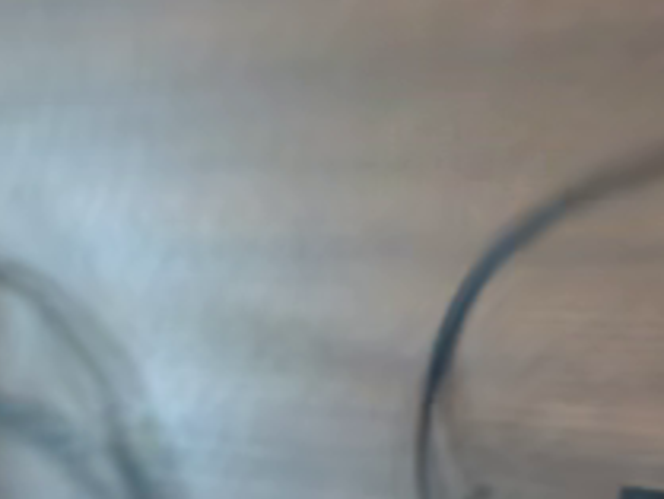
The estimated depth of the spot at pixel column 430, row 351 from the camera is 30.8 centimeters.
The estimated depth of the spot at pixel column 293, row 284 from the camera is 32.7 centimeters.
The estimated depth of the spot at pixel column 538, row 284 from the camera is 30.1 centimeters.
